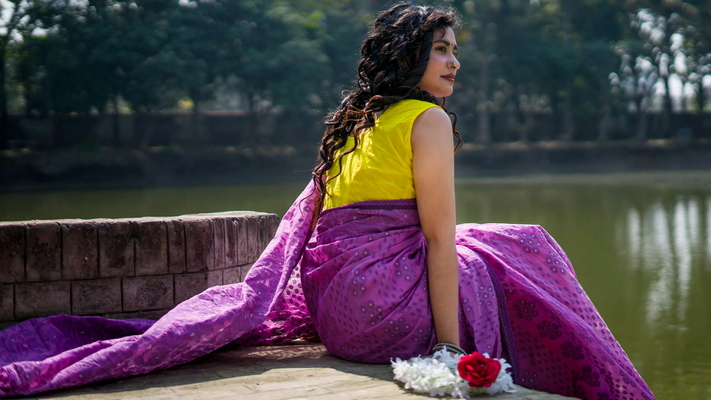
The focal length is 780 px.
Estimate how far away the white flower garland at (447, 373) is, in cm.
175.5
